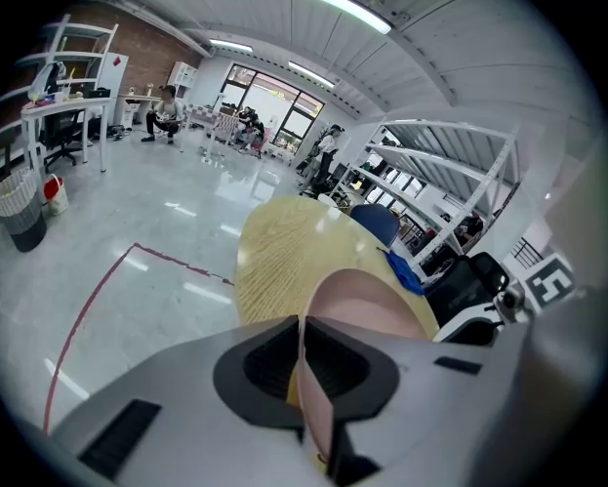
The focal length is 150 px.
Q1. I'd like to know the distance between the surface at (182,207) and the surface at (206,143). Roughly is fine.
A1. About 2.7 meters apart.

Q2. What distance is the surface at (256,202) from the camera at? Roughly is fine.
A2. It's roughly 1.8 meters from the lens.

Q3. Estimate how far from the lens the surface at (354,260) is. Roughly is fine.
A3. 0.3 meters from the camera.

